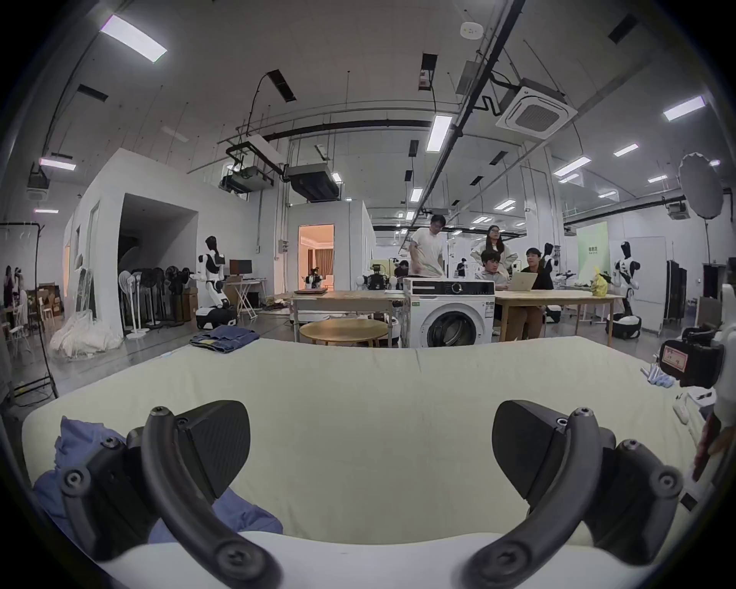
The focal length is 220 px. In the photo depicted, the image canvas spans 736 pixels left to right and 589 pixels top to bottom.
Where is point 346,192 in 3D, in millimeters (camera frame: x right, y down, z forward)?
(-889, -4169, 8235)

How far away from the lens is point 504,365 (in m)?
0.65

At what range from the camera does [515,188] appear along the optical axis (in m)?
6.03

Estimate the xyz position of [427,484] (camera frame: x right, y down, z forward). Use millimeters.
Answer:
(89, 281, 236)

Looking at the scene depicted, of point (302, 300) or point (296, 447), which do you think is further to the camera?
point (302, 300)

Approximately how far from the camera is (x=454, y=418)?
0.40 metres

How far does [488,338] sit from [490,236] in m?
1.98

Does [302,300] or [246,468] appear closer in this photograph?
[246,468]

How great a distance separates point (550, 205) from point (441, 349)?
23.285 ft

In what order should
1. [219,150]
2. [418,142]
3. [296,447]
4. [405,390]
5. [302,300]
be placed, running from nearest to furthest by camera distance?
[296,447] < [405,390] < [302,300] < [219,150] < [418,142]

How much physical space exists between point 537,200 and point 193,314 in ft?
30.75

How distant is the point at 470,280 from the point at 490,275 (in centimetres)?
122.1

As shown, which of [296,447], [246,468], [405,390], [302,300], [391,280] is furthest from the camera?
[391,280]

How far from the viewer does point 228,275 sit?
4632mm

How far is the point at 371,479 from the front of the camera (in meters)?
0.25

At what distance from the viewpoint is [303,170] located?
183.25 inches

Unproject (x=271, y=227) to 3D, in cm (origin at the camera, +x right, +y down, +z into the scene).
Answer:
(-273.5, -190.6, 562.1)

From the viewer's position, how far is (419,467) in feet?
0.90

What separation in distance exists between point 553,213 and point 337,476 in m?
7.68

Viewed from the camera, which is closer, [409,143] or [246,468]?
[246,468]

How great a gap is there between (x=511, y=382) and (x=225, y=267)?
582.0 centimetres

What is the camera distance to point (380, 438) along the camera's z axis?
1.167ft

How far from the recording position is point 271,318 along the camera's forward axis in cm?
428.4
